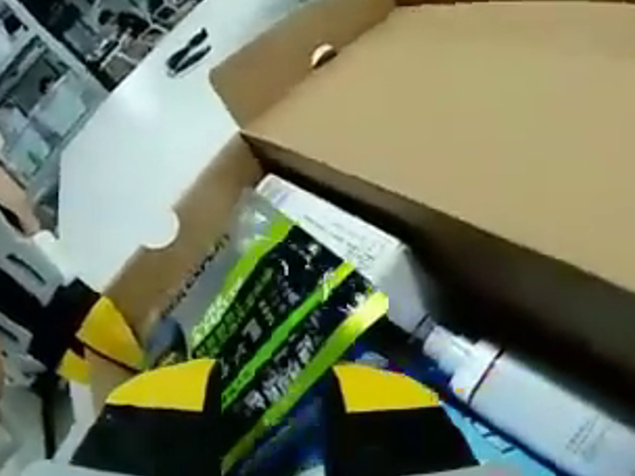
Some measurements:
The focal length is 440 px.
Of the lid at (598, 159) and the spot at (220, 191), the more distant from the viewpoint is the spot at (220, 191).
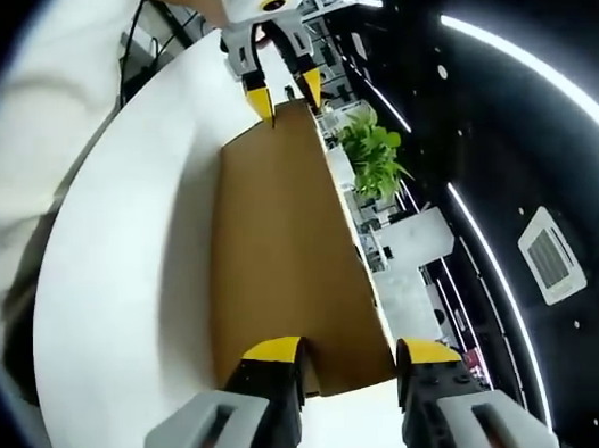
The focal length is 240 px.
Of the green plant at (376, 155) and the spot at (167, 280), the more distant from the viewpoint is the green plant at (376, 155).
